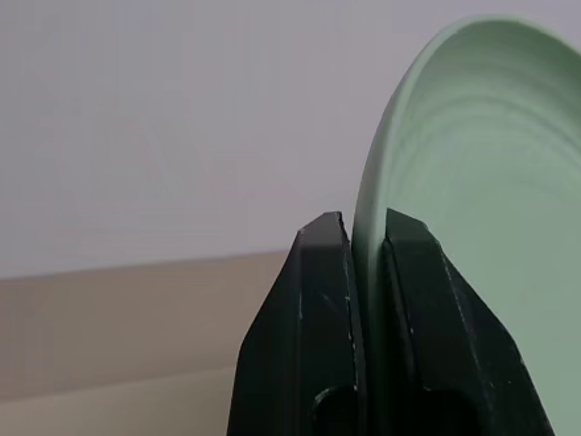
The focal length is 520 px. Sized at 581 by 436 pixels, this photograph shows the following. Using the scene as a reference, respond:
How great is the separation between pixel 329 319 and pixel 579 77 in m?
0.166

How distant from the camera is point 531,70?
0.169m

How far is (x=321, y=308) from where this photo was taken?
0.068m

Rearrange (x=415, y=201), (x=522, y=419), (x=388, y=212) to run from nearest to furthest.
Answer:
(x=522, y=419) → (x=388, y=212) → (x=415, y=201)

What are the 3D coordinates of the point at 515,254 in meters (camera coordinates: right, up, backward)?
(0.067, -0.011, -0.154)

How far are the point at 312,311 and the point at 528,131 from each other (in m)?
0.136

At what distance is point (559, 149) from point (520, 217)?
41 millimetres

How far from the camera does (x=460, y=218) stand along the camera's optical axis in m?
0.142

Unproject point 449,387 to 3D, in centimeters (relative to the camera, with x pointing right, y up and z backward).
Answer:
(1.8, -2.0, -6.1)

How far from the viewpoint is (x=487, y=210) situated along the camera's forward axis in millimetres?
150

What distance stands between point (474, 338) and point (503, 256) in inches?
3.67

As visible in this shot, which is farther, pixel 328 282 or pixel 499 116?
pixel 499 116

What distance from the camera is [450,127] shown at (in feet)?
0.474

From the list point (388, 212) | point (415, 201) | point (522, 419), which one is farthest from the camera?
point (415, 201)

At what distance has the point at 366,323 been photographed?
0.255ft

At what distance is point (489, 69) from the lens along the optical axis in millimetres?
155

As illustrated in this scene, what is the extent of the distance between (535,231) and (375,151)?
96mm

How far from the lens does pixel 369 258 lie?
0.081 meters

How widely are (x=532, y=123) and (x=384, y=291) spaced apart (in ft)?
0.415

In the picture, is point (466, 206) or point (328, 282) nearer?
point (328, 282)

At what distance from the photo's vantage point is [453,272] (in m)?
0.073

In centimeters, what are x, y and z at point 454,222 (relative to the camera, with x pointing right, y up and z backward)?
(4.4, -0.1, -14.0)
